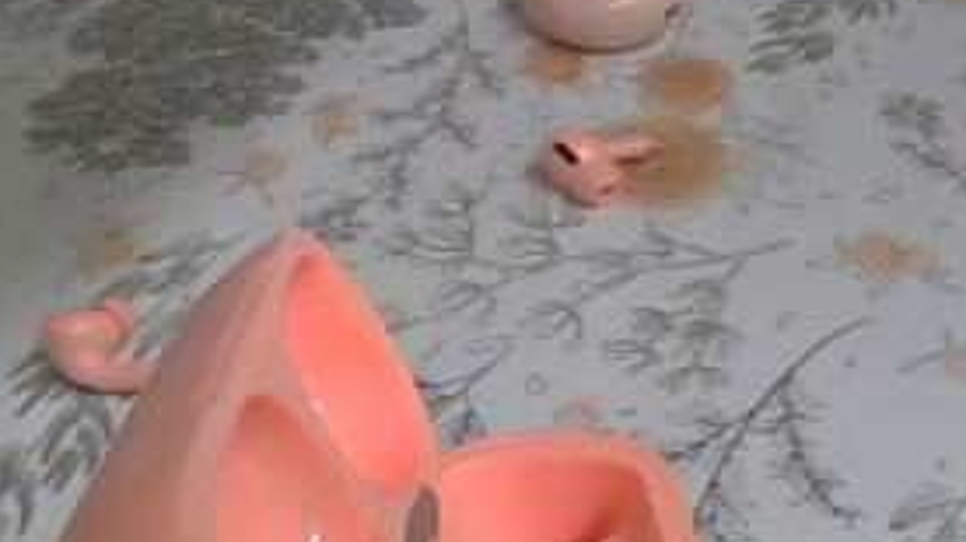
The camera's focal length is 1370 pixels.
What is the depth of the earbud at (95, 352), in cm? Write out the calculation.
Physical span: about 1.9 cm
Edge pixels: (84, 308), (105, 390)
Apparent span = sqrt((105 - 84)^2 + (390 - 308)^2) = 85 px
Distance from the camera = focal length * physical span / apparent span = 1370 * 1.9 / 85 = 30.6 cm
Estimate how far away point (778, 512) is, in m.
0.279
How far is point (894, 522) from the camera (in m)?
0.277
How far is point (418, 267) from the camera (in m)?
0.336
